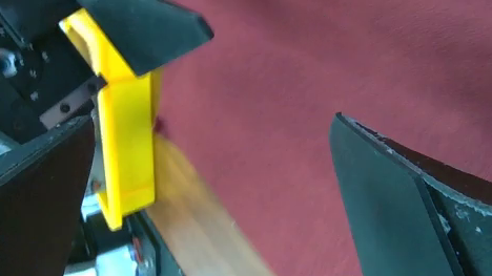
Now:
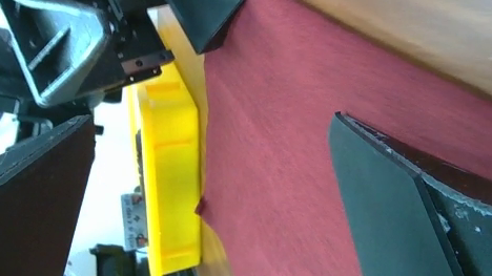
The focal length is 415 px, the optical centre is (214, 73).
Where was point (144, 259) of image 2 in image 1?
[91, 215]
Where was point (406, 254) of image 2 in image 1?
on the gripper
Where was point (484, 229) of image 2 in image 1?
on the gripper
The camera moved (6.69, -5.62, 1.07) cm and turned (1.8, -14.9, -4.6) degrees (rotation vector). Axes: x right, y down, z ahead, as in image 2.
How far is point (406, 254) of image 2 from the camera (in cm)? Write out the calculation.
In image 1: it moves with the camera, so can't triangulate
Estimated depth ≈ 9.1 cm
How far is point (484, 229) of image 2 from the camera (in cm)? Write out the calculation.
In image 1: it moves with the camera, so can't triangulate
Estimated depth ≈ 6.5 cm
